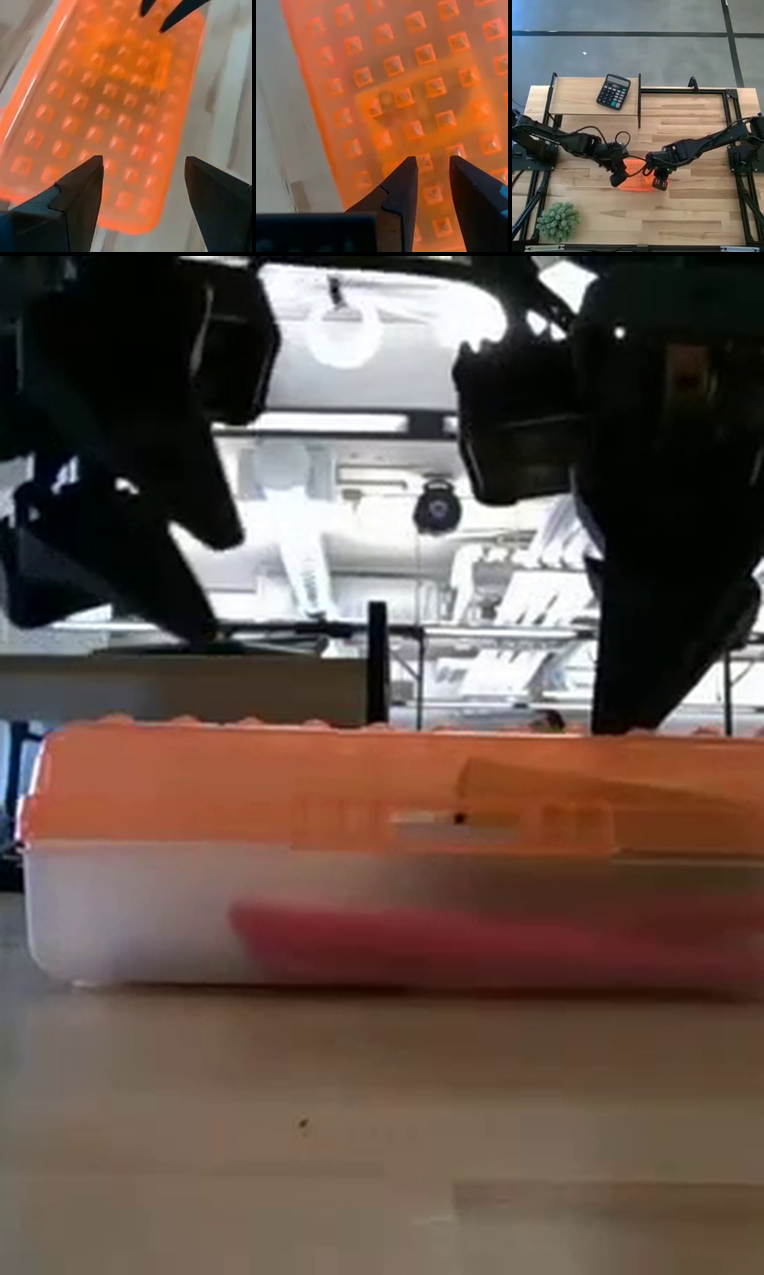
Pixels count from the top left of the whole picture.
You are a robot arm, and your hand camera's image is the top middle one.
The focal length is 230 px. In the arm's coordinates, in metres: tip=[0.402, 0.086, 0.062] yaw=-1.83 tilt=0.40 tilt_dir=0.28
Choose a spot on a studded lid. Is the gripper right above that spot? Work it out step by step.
Studded lid: pixel (427, 143)
Where the gripper would land: (439, 161)
Offset right in the picture ≈ -0.007 m
Offset up in the picture ≈ 0.010 m
Picture right, in the arm's axes = (cos(yaw), sin(yaw)) = (cos(-1.83), sin(-1.83)) = (-0.256, -0.967)
Picture up, in the arm's axes = (-sin(yaw), cos(yaw)) = (0.967, -0.256)
Move = offset right × picture right + offset up × picture up = -0.007 × (-0.256, -0.967) + 0.010 × (0.967, -0.256) = (0.011, 0.004) m
New position = tip + move = (0.402, 0.086) + (0.011, 0.004) = (0.413, 0.090) m
Distance to move = √(0.011² + 0.004²) = 0.012 m
Lined up (within 0.02 m)? 0.012 < 0.02, so yes
